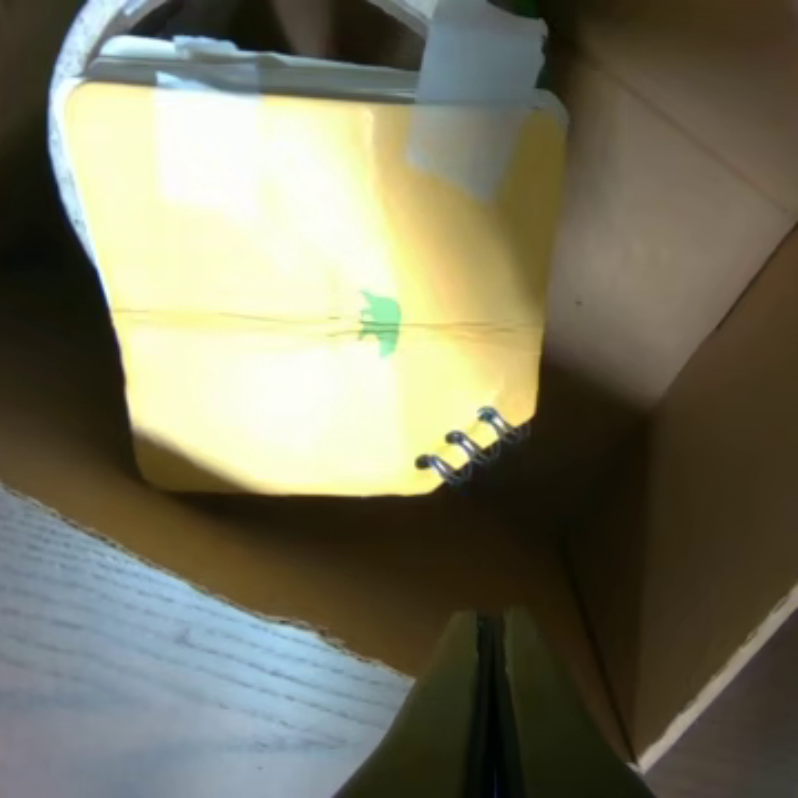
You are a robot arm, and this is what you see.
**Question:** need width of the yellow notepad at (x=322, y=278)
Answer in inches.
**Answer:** Around 3.1 in.

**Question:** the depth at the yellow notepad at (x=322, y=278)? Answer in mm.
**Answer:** Around 129 mm.

